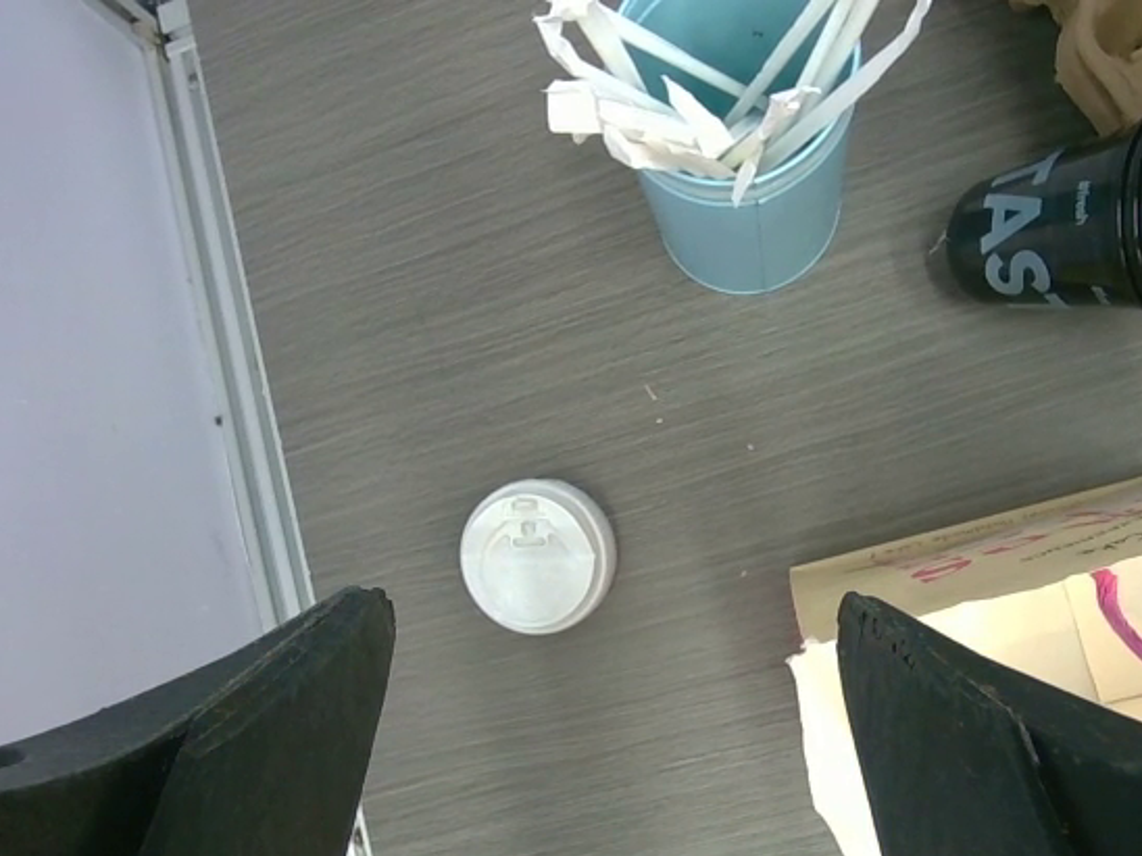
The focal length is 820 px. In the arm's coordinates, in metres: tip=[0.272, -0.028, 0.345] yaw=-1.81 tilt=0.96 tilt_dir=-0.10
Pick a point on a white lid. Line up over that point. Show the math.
White lid: pixel (538, 542)
Spot straight below the gripper: (734, 575)
Error right in the picture ≈ -0.109 m
Error up in the picture ≈ 0.019 m
Picture right, in the arm's axes = (cos(yaw), sin(yaw)) = (cos(-1.81), sin(-1.81)) = (-0.237, -0.972)
Picture up, in the arm's axes = (-sin(yaw), cos(yaw)) = (0.972, -0.237)
Move = error right × picture right + error up × picture up = -0.109 × (-0.237, -0.972) + 0.019 × (0.972, -0.237) = (0.044, 0.101) m
New position = tip + move = (0.272, -0.028) + (0.044, 0.101) = (0.316, 0.073) m
Length of the move = √(0.044² + 0.101²) = 0.110 m
Already lined up (within 0.02 m)? 0.110 ≥ 0.02, so no
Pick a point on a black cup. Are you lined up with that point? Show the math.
Black cup: pixel (1099, 223)
Spot straight below the gripper: (734, 575)
Error right in the picture ≈ 0.162 m
Error up in the picture ≈ 0.150 m
Picture right, in the arm's axes = (cos(yaw), sin(yaw)) = (cos(-1.81), sin(-1.81)) = (-0.237, -0.972)
Picture up, in the arm's axes = (-sin(yaw), cos(yaw)) = (0.972, -0.237)
Move = error right × picture right + error up × picture up = 0.162 × (-0.237, -0.972) + 0.150 × (0.972, -0.237) = (0.107, -0.193) m
New position = tip + move = (0.272, -0.028) + (0.107, -0.193) = (0.379, -0.221) m
Length of the move = √(0.107² + (-0.193)²) = 0.221 m
Lined up (within 0.02 m)? 0.221 ≥ 0.02, so no
